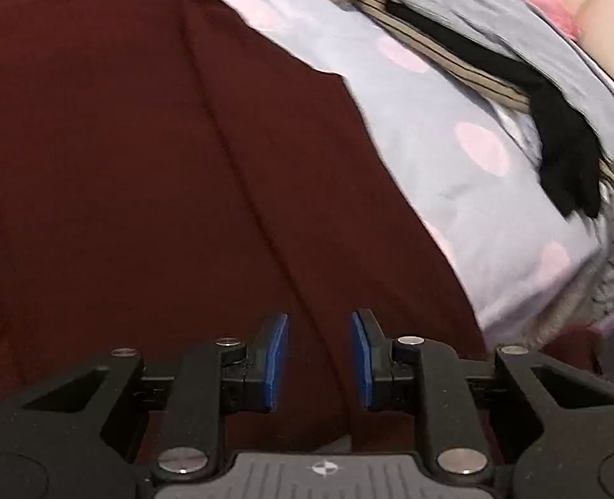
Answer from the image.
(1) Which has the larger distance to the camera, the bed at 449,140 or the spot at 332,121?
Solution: bed at 449,140
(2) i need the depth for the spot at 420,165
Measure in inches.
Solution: 15.0
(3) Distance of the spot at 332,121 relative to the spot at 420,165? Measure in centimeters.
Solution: 8.4
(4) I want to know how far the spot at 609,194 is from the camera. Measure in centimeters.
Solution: 42.9
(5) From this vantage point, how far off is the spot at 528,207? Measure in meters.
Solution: 0.412
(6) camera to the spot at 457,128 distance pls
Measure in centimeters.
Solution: 44.1
